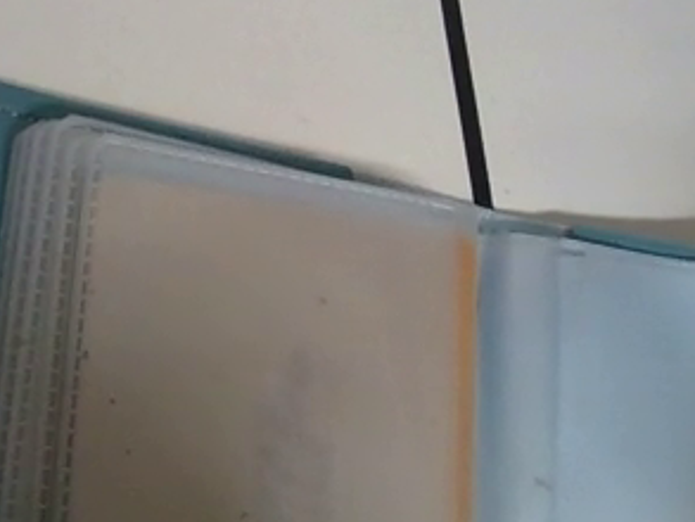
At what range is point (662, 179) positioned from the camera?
0.178 meters

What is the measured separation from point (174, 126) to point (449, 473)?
0.189 ft

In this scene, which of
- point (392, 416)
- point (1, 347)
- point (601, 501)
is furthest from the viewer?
point (601, 501)

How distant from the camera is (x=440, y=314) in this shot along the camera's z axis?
126mm

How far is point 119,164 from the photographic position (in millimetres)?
106

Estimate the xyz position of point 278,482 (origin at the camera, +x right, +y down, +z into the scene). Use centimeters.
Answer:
(-0.8, 2.6, 10.9)

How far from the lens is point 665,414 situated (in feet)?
0.482

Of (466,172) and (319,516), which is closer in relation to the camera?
(319,516)

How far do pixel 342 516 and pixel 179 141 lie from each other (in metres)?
0.052

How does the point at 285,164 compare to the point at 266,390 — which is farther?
the point at 285,164

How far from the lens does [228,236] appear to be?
112 mm

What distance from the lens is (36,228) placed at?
100mm

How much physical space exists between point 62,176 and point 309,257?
32 millimetres

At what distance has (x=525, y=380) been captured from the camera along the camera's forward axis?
0.134 meters

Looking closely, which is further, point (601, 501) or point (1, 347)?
point (601, 501)

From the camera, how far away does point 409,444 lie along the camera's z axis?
0.393 feet

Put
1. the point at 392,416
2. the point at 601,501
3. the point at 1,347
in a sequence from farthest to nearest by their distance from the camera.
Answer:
the point at 601,501
the point at 392,416
the point at 1,347

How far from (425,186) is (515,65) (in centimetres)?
3.0

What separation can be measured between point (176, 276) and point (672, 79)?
0.377 feet

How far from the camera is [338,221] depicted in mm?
120

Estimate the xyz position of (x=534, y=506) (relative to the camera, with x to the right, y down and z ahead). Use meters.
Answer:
(0.026, 0.034, 0.132)

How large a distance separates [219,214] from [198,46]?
0.028 meters

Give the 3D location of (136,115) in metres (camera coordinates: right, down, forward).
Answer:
(-0.027, -0.019, 0.121)
